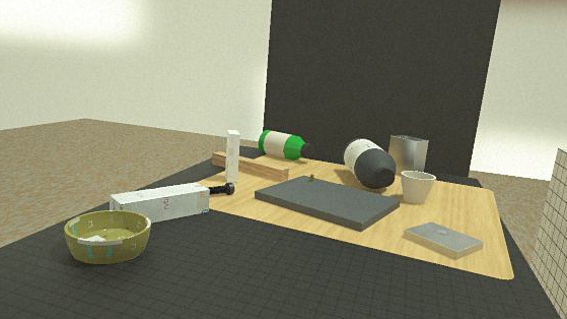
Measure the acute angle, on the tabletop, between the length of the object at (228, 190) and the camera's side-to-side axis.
~35°
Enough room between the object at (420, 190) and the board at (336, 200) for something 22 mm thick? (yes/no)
Yes
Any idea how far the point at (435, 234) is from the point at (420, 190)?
~145 mm
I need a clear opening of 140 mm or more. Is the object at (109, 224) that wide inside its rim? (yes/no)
No
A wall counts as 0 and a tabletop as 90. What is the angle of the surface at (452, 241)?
~90°
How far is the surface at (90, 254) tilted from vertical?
~14°
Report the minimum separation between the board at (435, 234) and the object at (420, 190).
~100 mm
